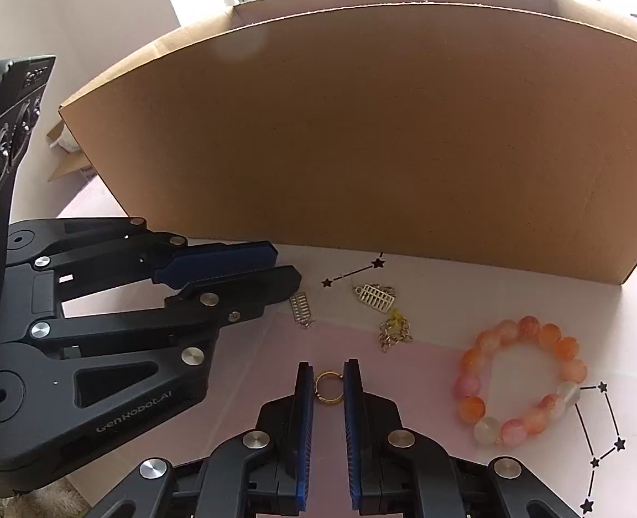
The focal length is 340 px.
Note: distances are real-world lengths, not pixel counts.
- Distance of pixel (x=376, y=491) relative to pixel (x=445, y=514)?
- 1.8 cm
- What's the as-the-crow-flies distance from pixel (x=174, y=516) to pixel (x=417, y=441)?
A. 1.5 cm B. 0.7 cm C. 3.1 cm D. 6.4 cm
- D
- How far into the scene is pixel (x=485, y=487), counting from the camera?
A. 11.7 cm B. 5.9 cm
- B
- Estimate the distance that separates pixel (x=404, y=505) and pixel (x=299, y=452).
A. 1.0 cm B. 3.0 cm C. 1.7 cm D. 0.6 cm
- B
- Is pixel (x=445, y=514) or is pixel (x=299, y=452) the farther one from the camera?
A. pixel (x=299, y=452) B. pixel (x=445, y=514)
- A
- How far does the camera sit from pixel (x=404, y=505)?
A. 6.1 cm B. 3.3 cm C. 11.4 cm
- A
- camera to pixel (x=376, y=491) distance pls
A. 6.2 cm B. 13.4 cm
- A
